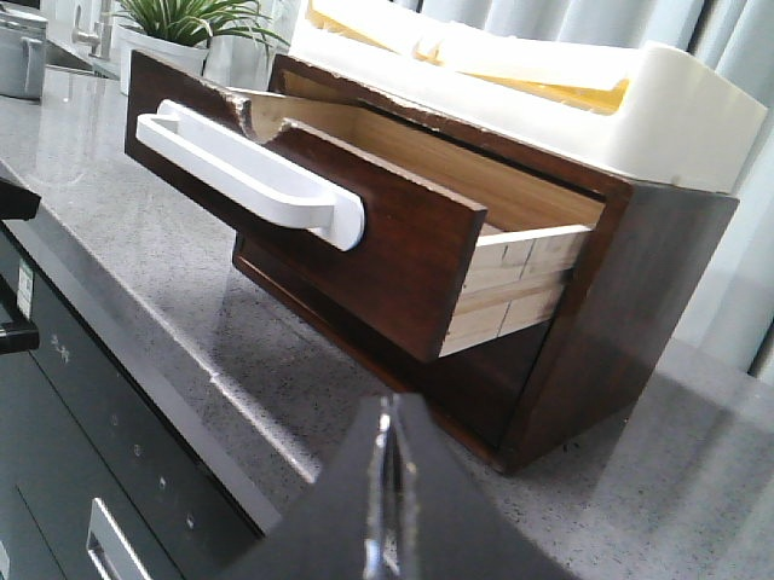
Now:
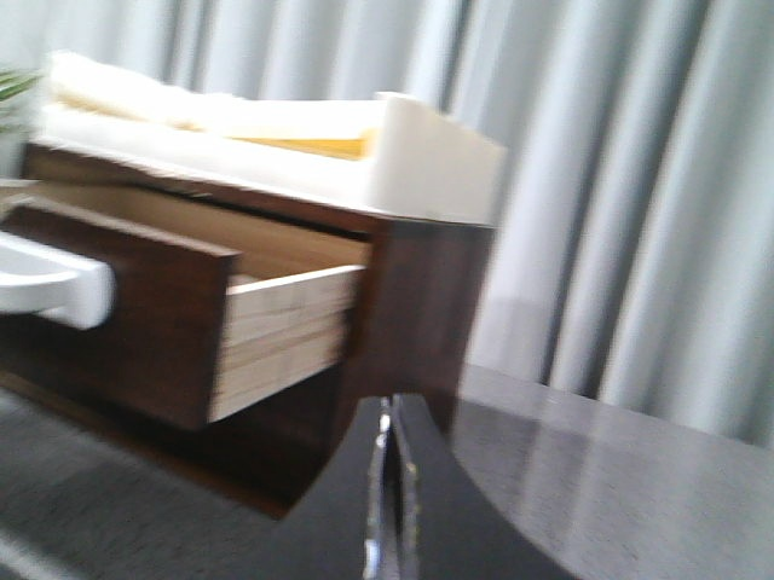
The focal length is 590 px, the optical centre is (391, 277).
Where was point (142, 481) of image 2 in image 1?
[347, 379]
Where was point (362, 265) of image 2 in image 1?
[592, 226]
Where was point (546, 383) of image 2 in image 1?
[752, 374]
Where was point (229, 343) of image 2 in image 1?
[464, 290]
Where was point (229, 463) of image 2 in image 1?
[424, 383]
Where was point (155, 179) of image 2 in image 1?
[399, 107]
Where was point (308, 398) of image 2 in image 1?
[510, 344]
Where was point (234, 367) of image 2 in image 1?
[463, 312]
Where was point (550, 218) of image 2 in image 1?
out of view
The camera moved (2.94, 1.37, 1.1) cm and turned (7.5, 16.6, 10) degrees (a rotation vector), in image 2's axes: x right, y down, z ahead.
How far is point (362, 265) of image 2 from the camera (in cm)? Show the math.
Match in image 1: (592, 226)
Lens distortion: small
With the camera's turn undone = (592, 226) rotated by (-7.5, -16.6, -10) degrees = (409, 286)
Shift in x = 409 − 362 = 47 px
Pixels from centre = 409 − 391 = 18 px
Depth = (focal length × move right − pixels from centre × move ahead) / shift = (590 × 2.94 − 18 × 1.1) / 47 = (1734.6 − 19.8) / 47 = 1714.8 / 47 = 36.5 cm
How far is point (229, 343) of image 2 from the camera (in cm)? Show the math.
Match in image 1: (464, 290)
Lens distortion: small
With the camera's turn undone = (464, 290) rotated by (-7.5, -16.6, -10) degrees = (300, 370)
Shift in x = 300 − 229 = 71 px
Pixels from centre = 300 − 391 = -91 px
Depth = (focal length × move right − pixels from centre × move ahead) / shift = (590 × 2.94 − (-91) × 1.1) / 71 = (1734.6 − (-100.1)) / 71 = 1834.7 / 71 = 25.8 cm
